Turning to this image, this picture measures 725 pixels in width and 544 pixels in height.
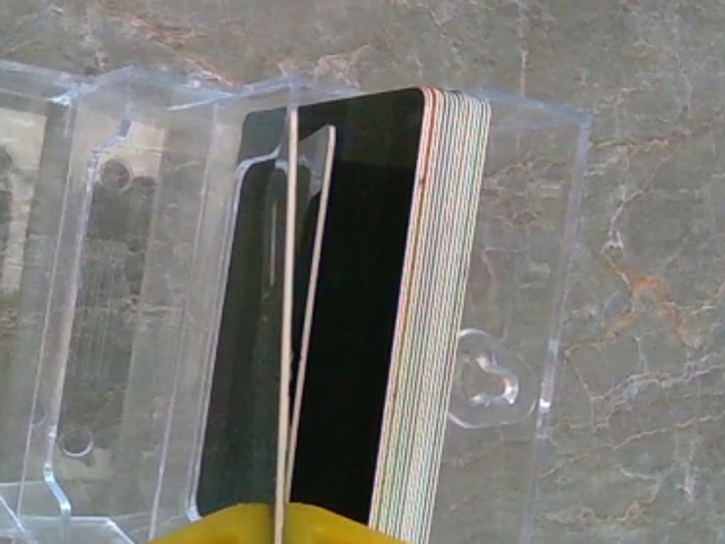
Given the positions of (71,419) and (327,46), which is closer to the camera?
(71,419)

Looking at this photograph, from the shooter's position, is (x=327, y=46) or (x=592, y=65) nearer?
(x=327, y=46)

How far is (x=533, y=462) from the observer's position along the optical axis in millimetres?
270

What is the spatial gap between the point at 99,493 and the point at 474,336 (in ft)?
0.412

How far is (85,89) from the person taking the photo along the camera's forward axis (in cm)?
18.9

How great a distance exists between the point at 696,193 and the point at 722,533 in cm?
13.6

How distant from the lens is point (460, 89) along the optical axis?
0.246 m

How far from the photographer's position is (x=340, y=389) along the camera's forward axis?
0.130m

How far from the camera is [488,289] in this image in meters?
0.256

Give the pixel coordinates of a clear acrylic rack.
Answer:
(38, 301)

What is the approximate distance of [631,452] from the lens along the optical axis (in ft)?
0.961

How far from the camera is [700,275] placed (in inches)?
12.02

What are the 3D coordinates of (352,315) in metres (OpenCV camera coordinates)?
(-0.002, 0.007, 0.130)

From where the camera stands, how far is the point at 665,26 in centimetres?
28.8

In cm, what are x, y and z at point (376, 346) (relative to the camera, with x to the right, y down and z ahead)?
(0.2, 1.2, 12.5)

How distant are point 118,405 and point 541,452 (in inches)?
5.79

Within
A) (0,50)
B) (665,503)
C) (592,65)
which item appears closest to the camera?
(0,50)

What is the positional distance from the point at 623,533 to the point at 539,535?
0.040 metres
